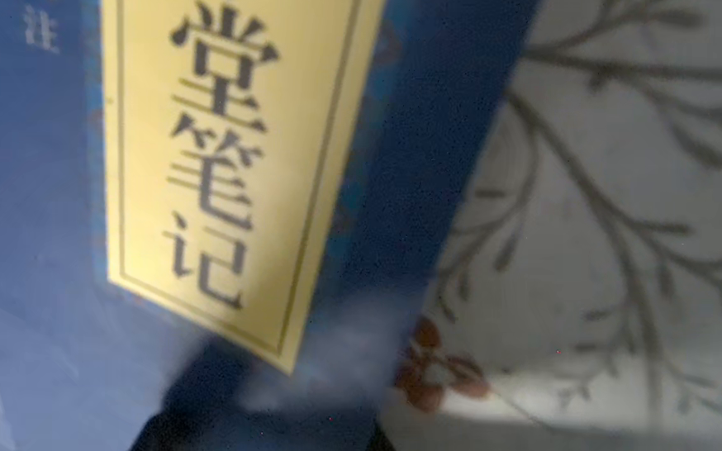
How far is point (610,136) from me, looking through this camera?
6.6 cm
What is the depth separation between point (45,151) and point (158,415), the farther of the two?
2.5 cm
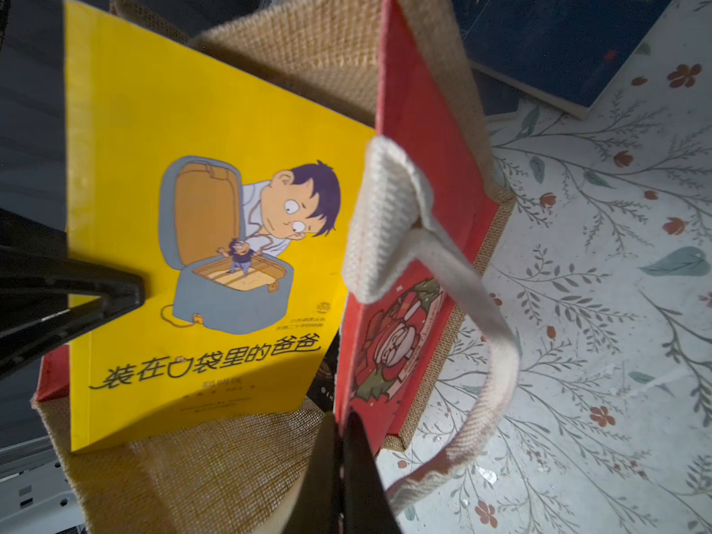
How far is point (640,189) from me, looking through this camera?
23.2 cm
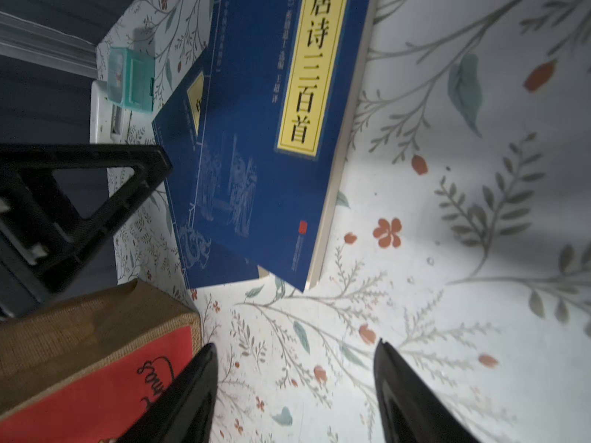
How far is point (262,191) from me, looking through this camera?
17.5 cm
